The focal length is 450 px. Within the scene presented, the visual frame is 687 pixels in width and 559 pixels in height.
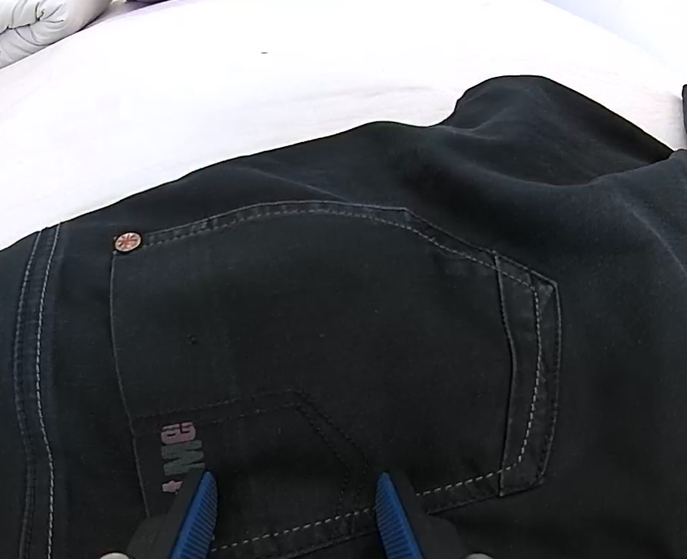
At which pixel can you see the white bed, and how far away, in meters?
(222,83), 0.382 meters

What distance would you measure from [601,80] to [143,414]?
0.541 m

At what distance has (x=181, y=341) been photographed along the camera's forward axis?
0.135 metres

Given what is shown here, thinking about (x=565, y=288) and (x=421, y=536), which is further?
(x=565, y=288)

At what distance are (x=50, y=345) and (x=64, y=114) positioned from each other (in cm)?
37.4

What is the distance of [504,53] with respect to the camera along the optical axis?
17.58 inches

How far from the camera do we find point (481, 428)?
4.86 inches

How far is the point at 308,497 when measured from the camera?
0.110 meters

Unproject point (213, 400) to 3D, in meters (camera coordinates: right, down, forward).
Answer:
(-0.038, 0.035, 0.124)

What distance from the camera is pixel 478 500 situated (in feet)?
0.364

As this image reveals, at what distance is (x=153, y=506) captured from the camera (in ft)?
0.338

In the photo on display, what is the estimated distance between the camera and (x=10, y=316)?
13.5cm

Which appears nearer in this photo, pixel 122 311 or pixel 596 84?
pixel 122 311

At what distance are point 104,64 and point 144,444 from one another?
1.863ft

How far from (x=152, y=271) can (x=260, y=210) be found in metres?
0.047

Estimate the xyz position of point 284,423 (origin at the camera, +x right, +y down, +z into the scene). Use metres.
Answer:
(-0.016, 0.041, 0.121)

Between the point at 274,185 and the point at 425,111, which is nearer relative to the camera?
the point at 274,185

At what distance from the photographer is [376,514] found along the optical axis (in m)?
0.108
